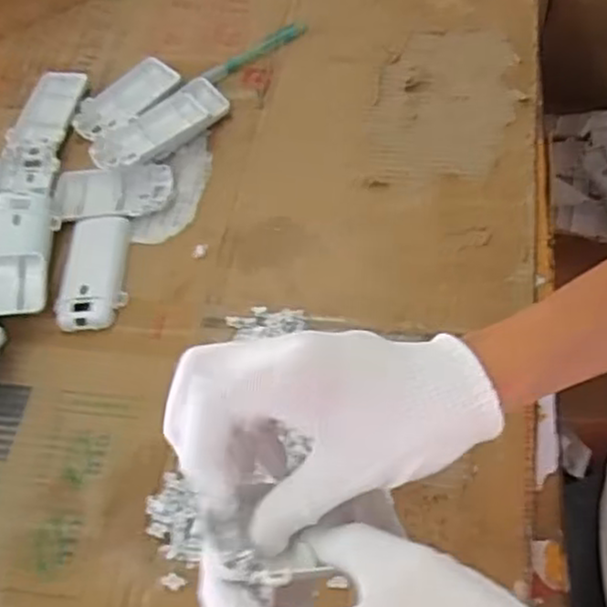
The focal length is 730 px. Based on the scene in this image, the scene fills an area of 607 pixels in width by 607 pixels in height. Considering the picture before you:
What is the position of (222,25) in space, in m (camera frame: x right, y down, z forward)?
(-0.073, -0.259, 0.663)

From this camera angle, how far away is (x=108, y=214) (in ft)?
1.94

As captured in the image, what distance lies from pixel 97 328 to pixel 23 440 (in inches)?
3.42

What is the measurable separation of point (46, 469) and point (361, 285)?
0.790 feet

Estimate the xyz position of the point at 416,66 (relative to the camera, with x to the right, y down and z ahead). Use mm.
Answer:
(99, -206, 605)

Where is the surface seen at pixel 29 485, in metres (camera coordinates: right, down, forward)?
(-0.174, 0.115, 0.510)

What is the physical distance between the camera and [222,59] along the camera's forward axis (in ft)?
2.15

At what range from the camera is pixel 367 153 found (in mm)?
573

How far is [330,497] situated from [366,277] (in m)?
0.23

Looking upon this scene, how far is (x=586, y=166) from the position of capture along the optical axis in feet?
2.81

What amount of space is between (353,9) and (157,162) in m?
0.24

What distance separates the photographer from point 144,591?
46.6 centimetres

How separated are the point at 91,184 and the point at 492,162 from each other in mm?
319

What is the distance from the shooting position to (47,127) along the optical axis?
25.42 inches

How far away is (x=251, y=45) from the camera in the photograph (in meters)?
0.65

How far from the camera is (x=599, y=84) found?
883mm

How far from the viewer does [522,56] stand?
23.42 inches

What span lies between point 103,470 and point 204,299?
0.13 meters
